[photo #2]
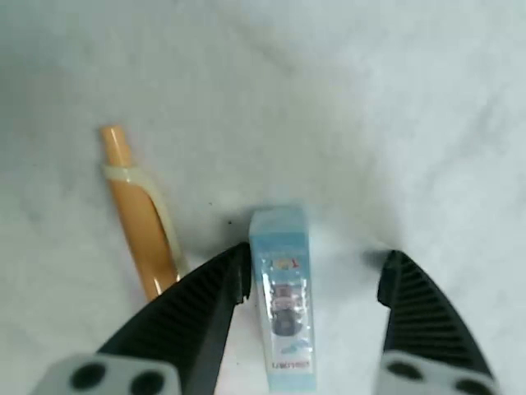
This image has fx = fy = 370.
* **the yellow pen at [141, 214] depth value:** 13.1 cm
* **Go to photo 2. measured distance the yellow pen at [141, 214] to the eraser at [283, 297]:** 5.8 cm
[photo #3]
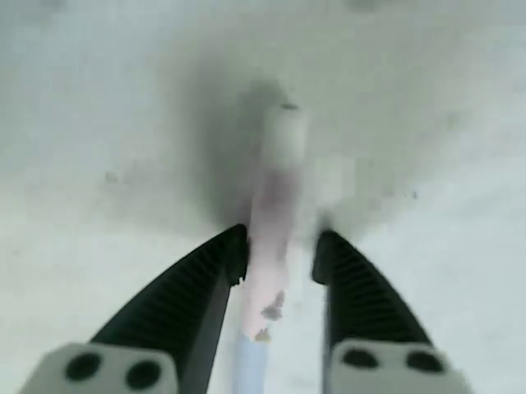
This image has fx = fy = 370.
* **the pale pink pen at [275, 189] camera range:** 13.2 cm
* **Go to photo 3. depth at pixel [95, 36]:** 11.3 cm
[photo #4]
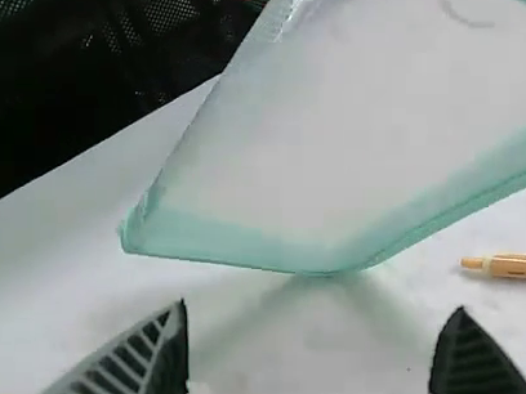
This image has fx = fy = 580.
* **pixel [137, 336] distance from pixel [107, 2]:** 43.6 cm
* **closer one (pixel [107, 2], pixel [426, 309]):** pixel [426, 309]
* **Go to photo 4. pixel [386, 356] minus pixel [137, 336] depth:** 17.6 cm
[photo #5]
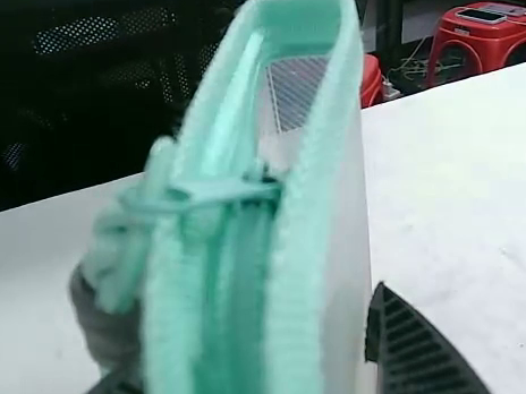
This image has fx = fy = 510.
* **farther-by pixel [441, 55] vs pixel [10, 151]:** 107.7 cm
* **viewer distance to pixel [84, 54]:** 45.5 cm
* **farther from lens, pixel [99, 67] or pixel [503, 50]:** pixel [503, 50]
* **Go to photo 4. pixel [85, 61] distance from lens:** 52.4 cm
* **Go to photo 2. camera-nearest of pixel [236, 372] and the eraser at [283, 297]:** the eraser at [283, 297]
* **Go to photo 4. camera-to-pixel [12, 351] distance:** 36.3 cm
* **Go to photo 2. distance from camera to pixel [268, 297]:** 13.0 cm
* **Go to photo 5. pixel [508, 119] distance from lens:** 48.3 cm
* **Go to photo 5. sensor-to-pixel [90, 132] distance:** 52.8 cm
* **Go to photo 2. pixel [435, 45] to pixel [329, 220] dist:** 6.5 cm
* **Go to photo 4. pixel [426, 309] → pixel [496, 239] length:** 5.6 cm
